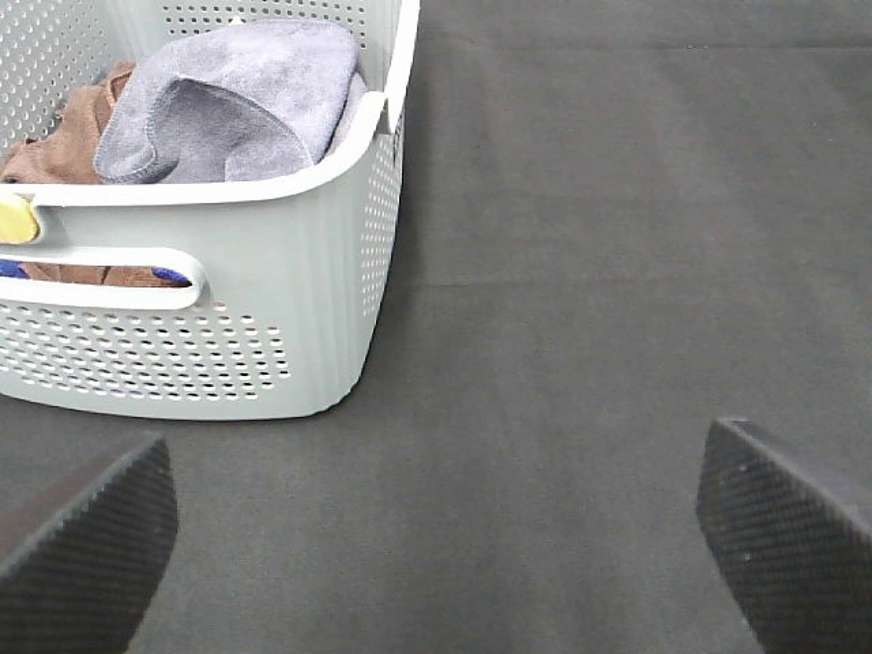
Nudging the grey perforated basket @ column 274, row 300 so it sits further from the image's vertical centre line means moving it which way, right or left?
left
Which side of the image centre has room free of the towel @ column 240, row 104, left or right?
right
